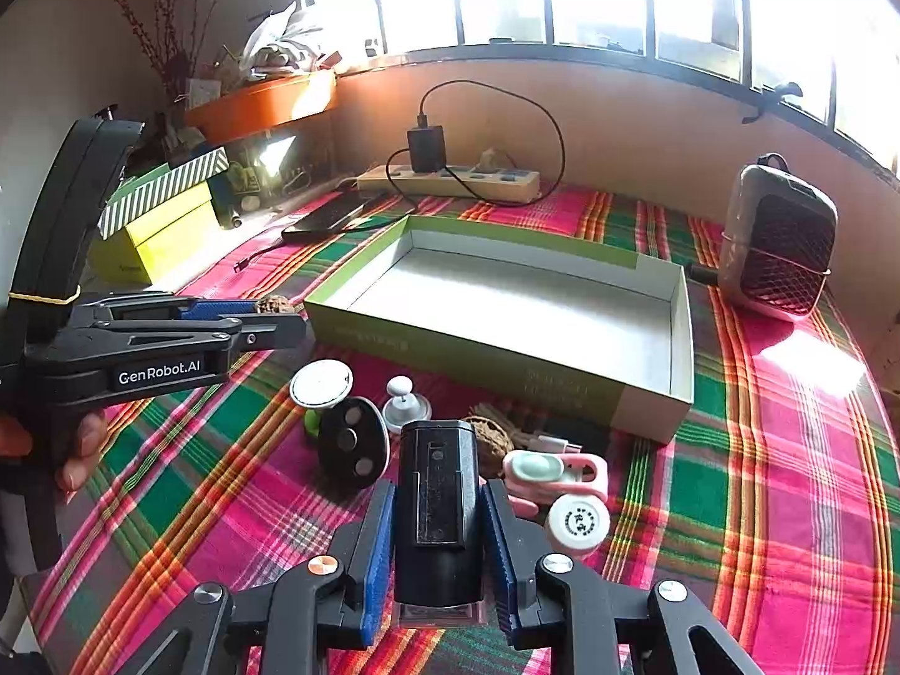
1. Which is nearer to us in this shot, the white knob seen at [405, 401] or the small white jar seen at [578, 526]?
small white jar
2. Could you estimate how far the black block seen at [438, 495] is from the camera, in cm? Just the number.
10.6
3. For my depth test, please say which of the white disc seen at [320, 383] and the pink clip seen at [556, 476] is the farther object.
white disc
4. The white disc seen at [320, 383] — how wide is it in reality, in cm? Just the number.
3.6
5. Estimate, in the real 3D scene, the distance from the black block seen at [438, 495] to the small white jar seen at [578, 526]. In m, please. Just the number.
0.071
